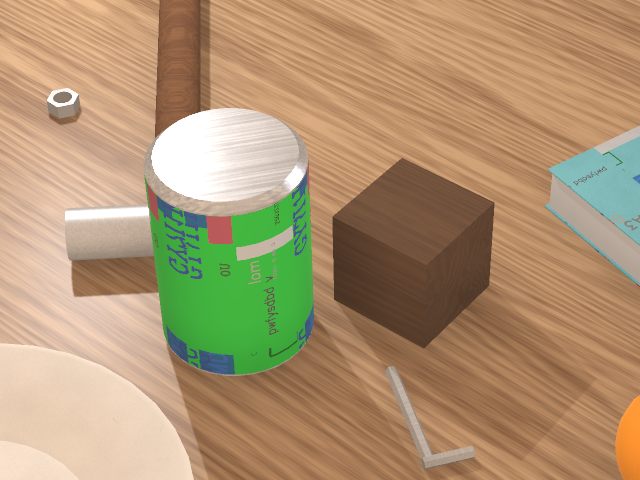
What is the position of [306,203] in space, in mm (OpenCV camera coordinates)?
(-6, -16, 736)

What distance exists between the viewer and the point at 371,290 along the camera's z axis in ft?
2.59

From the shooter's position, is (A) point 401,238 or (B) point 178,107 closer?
(A) point 401,238

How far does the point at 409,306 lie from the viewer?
77.8 cm

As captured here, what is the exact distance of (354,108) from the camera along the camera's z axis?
930 millimetres

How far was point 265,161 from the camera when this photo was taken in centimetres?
72.4

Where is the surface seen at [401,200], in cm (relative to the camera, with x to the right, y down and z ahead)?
(3.9, -1.9, 78.6)

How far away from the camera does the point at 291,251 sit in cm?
73.7

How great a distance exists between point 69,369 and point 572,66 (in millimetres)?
368

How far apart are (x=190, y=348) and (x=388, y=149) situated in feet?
0.64

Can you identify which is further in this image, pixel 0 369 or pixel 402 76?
pixel 402 76

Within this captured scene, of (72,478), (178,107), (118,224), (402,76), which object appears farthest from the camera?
(402,76)

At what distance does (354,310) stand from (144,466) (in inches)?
5.73

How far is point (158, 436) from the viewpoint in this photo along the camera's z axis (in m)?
0.73

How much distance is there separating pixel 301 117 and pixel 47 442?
0.882ft

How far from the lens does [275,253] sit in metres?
0.73

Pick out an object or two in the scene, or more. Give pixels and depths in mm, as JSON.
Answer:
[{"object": "nut", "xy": [63, 103], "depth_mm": 926}, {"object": "hex key", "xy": [418, 430], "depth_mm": 744}]

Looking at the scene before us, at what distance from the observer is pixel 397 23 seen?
0.99 meters
